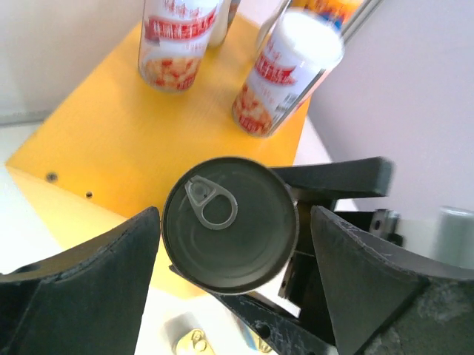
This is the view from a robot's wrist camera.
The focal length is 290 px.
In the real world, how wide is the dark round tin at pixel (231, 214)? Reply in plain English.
Something like 7.4 cm.
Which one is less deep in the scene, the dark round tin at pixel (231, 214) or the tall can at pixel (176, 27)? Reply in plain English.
Pretty sure it's the dark round tin.
